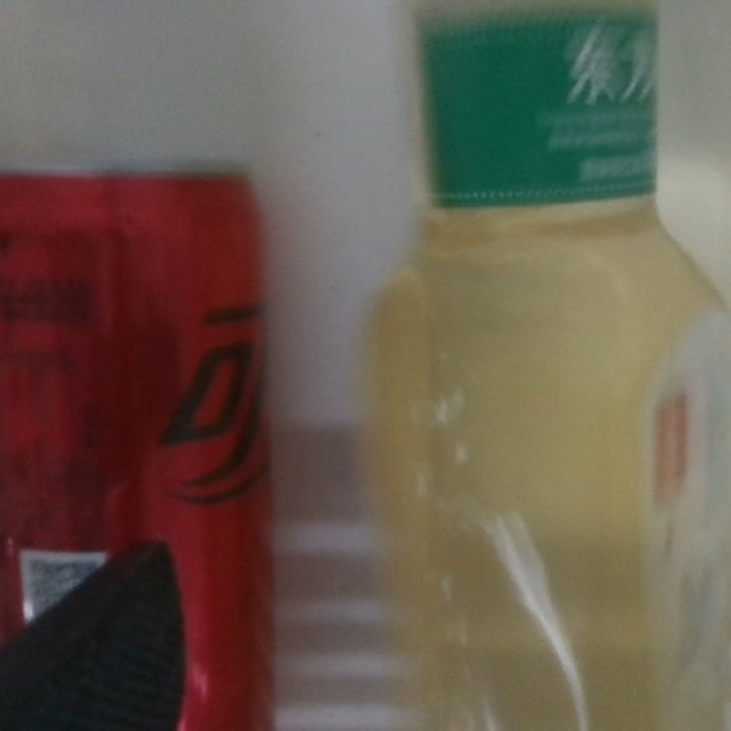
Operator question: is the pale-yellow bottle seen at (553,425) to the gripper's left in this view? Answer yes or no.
no
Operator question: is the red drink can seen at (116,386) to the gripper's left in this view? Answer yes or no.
yes
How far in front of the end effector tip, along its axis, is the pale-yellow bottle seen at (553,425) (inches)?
~3.4 in
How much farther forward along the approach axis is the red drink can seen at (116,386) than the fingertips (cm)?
~6.9 cm
